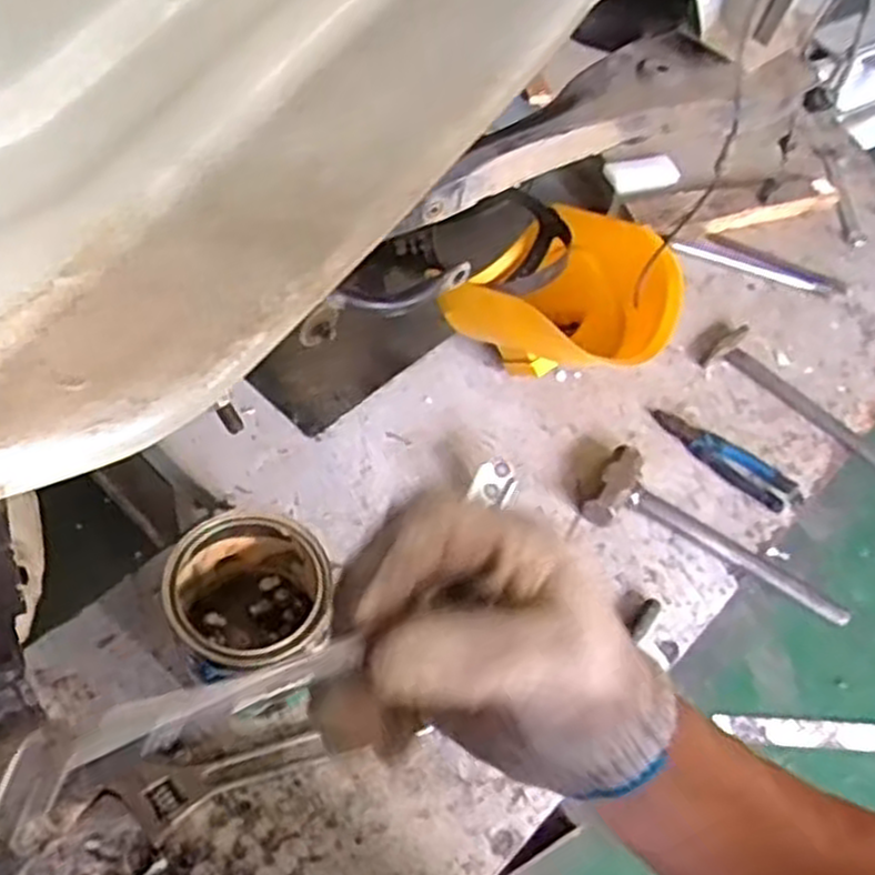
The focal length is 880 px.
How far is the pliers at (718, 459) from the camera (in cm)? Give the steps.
Edges: (650, 408), (797, 503)
Actual size across the line of sight ≈ 22.6 cm
Apparent size = √((797 - 650)² + (503 - 408)²) = 175 px
Depth = focal length × actual size / apparent size = 880 × 22.6 / 175 = 113.6 cm
